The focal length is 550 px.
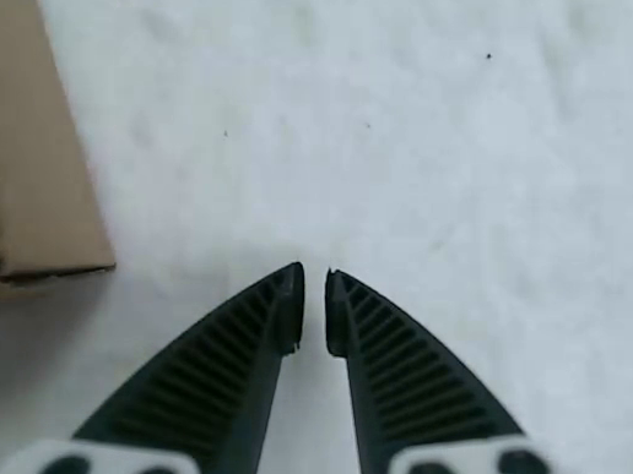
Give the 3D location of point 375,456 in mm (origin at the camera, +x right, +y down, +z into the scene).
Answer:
(9, 34, 88)

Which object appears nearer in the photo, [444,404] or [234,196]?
[444,404]

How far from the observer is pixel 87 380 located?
16.5 cm

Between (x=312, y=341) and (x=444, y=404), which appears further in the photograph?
(x=312, y=341)

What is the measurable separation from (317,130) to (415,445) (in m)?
0.11

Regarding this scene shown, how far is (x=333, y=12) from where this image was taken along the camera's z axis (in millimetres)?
174

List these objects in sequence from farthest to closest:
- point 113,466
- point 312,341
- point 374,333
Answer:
point 312,341 → point 374,333 → point 113,466

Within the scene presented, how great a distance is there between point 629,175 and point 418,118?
6.9cm

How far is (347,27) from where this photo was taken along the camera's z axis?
17.3cm

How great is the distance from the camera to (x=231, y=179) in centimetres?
16.9

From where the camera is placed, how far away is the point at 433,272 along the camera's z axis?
168 millimetres

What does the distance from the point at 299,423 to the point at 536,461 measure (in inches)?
3.58

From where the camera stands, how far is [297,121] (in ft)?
0.56

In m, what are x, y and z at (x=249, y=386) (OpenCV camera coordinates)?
(-0.012, 0.027, 0.100)

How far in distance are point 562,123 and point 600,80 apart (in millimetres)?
19

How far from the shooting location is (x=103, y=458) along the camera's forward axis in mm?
77

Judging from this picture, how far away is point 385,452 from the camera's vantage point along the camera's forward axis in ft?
0.28

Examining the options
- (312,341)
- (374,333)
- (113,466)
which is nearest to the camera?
(113,466)

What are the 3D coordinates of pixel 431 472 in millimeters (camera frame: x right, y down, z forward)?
(16, 34, 79)

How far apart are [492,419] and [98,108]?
143 millimetres

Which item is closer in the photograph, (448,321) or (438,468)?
(438,468)

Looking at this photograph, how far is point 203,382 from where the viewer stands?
98mm

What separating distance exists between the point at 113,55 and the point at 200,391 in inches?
4.72
